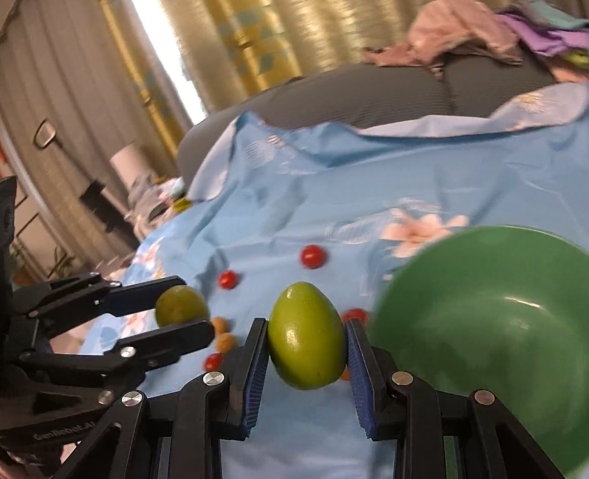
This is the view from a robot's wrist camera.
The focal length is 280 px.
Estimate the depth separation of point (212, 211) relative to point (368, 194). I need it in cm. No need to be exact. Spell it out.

seventeen centimetres

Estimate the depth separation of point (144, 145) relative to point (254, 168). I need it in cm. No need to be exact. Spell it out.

fifty-nine centimetres

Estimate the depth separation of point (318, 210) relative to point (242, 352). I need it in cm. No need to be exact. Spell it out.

thirty-seven centimetres

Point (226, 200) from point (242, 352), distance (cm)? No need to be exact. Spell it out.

fifty-nine centimetres

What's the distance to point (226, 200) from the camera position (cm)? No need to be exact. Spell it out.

sixty-four centimetres

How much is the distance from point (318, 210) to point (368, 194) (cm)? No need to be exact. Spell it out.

nine centimetres

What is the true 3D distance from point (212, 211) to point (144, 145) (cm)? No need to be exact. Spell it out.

ninety-five centimetres

